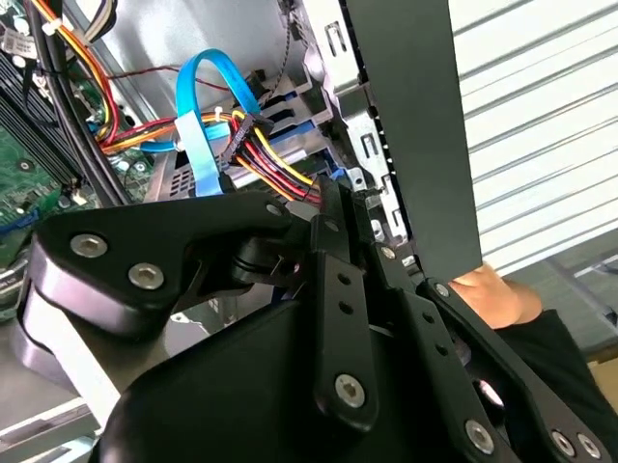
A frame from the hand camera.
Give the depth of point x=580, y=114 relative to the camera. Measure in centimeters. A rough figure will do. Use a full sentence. Point x=580, y=114 sits 39 centimeters from the camera.
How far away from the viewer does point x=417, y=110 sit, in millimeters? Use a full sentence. Seen from the camera, point x=417, y=110 lies at a depth of 159 millimeters.
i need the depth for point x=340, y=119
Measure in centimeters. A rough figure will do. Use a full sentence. The camera is separated from point x=340, y=119 by 17 centimeters.
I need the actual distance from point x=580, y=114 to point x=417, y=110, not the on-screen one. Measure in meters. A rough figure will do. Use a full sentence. The real-world distance between point x=580, y=114 and point x=417, y=110 is approximately 0.33 meters.
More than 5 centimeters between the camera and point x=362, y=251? Yes.
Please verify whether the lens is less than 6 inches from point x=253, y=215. Yes.
